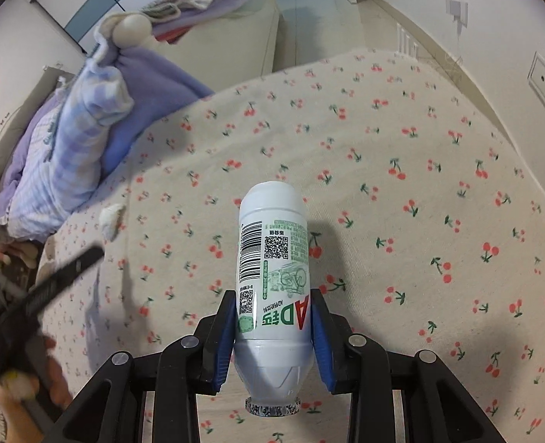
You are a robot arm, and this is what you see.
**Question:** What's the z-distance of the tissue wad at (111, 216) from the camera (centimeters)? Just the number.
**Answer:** 23.0

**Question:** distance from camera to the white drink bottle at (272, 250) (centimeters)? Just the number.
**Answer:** 10.5

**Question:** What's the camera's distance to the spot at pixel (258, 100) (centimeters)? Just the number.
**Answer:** 22.8

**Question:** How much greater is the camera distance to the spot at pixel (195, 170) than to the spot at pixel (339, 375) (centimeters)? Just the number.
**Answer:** 16.5

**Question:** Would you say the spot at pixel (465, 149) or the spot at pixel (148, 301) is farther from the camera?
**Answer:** spot at pixel (148, 301)

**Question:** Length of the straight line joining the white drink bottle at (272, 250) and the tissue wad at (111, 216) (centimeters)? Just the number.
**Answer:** 22.4

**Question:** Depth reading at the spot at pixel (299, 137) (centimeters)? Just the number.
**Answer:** 19.9

